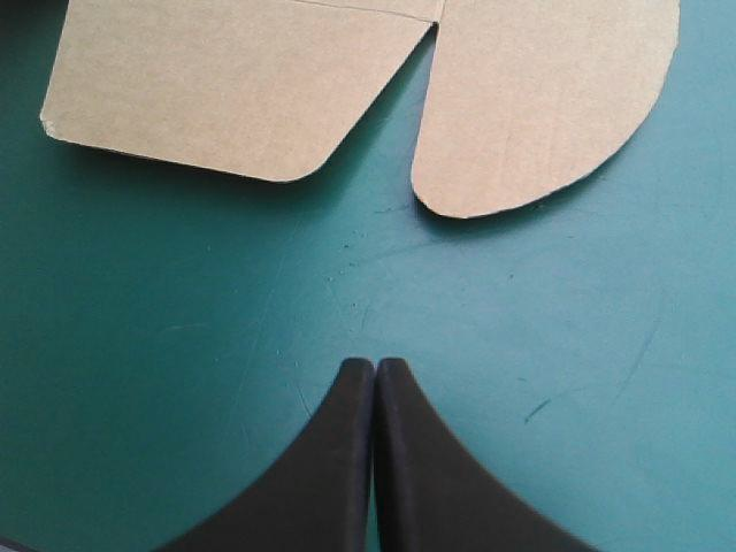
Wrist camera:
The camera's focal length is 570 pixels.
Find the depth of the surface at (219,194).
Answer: 23.1cm
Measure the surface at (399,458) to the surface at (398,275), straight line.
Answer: 12.8cm
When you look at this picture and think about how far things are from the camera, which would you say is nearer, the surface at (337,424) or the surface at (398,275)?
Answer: the surface at (337,424)
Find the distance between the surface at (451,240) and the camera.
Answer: 21.0cm
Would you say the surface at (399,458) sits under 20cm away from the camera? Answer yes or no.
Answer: yes
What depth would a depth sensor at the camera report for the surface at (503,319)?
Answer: 19.6cm
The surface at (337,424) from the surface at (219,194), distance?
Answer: 16.0cm
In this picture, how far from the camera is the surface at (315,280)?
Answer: 21.3cm
